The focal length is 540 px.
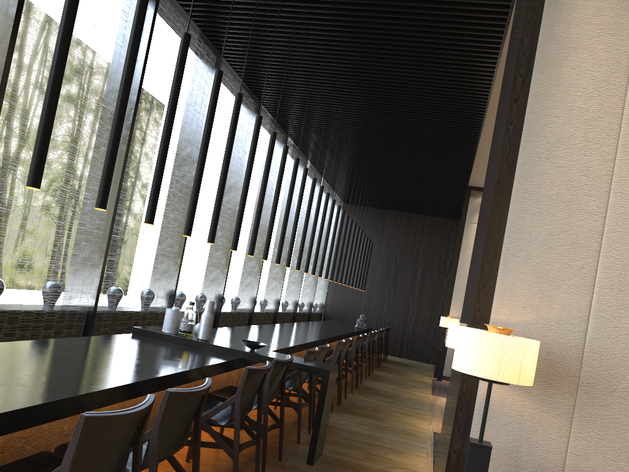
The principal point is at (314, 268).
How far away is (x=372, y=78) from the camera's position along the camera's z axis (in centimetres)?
640

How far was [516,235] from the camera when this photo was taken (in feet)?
9.56

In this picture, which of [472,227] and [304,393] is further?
[472,227]

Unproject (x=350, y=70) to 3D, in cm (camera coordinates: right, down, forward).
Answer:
(41, -228, 628)

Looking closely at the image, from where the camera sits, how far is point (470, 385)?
9.50 ft

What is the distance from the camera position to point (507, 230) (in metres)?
2.93

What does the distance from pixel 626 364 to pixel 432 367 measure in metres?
11.3

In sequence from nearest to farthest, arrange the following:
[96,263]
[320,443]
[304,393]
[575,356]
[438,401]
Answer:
[575,356] → [320,443] → [96,263] → [304,393] → [438,401]

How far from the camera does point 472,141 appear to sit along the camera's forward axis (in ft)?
26.3

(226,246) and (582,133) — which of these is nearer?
(582,133)

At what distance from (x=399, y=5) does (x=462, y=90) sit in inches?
69.4

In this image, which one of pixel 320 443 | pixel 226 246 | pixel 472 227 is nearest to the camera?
pixel 320 443

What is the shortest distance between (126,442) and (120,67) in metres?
3.83

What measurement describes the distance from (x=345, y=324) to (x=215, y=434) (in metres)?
9.63

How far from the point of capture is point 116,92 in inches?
192

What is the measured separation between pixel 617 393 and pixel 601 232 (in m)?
0.83

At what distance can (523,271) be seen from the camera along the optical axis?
289cm

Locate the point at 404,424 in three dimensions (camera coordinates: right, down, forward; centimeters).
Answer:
(106, 184, 640)

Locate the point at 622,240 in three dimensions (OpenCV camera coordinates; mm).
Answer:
(1585, -142, 2798)

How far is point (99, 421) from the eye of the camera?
1.81 metres

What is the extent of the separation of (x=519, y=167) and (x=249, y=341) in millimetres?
2741

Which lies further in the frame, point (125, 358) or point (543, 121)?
point (125, 358)

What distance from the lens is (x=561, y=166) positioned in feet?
9.49
